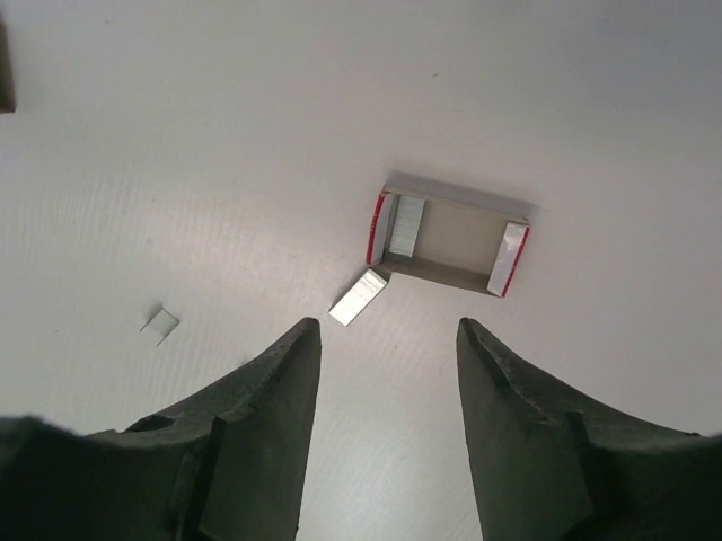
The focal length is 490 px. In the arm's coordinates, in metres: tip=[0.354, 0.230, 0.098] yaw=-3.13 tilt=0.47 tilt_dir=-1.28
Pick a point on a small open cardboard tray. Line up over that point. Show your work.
Small open cardboard tray: at (452, 239)
Spot straight below the gripper: (415, 228)
Error right in the picture ≈ 0.018 m
Error up in the picture ≈ -0.004 m
Picture right, in the arm's axes = (cos(yaw), sin(yaw)) = (cos(-3.13), sin(-3.13)) = (-1.000, -0.012)
Picture up, in the arm's axes = (-sin(yaw), cos(yaw)) = (0.012, -1.000)
Move = error right × picture right + error up × picture up = 0.018 × (-1.000, -0.012) + (-0.004) × (0.012, -1.000) = (-0.018, 0.004) m
Target = tip + move = (0.354, 0.230) + (-0.018, 0.004) = (0.336, 0.234) m
Distance to move = √((-0.018)² + 0.004²) = 0.018 m
Lined up to begin with (within 0.02 m)? 0.018 < 0.02, so yes
